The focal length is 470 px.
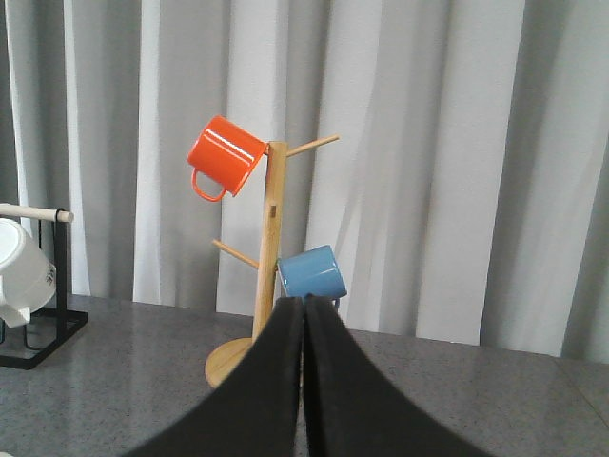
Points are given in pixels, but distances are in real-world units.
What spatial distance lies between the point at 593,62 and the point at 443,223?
272mm

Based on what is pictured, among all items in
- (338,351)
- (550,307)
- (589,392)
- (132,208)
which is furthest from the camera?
(132,208)

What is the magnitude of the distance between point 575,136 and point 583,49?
0.354 feet

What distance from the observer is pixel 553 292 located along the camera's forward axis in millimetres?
681

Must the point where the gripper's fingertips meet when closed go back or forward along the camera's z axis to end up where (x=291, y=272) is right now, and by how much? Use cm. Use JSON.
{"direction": "forward", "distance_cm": 42.9}

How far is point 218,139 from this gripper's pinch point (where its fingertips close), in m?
0.425

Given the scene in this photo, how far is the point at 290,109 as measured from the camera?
2.241ft

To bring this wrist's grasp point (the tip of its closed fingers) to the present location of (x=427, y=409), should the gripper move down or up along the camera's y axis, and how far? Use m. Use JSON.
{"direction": "down", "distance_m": 0.193}

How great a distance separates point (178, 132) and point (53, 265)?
24.8cm

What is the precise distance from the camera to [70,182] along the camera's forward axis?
74.1cm

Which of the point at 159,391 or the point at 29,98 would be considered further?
the point at 29,98

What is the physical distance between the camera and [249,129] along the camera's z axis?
68.7 centimetres

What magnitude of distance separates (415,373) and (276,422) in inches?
23.98

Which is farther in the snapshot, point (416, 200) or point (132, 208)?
point (132, 208)

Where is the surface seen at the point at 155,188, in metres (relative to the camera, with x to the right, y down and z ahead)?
(-0.219, -0.044, 0.707)

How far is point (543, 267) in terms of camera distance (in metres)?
0.670

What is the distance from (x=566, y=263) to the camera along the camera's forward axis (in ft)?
2.182

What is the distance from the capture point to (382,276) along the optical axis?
27.83 inches

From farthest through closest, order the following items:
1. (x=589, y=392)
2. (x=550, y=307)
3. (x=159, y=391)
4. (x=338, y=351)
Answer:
(x=550, y=307), (x=589, y=392), (x=159, y=391), (x=338, y=351)

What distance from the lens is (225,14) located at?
671 mm

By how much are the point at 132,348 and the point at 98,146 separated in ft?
1.039

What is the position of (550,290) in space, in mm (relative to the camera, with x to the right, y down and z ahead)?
(358, 105, 680)

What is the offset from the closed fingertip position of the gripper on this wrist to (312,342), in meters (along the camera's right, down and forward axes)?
(-0.001, -0.008, -0.027)

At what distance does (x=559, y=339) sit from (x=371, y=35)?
0.521m

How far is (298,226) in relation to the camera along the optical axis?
0.726 metres

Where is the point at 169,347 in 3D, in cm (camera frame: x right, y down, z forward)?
(-17.7, 17.5, 63.6)

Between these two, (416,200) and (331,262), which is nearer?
(331,262)
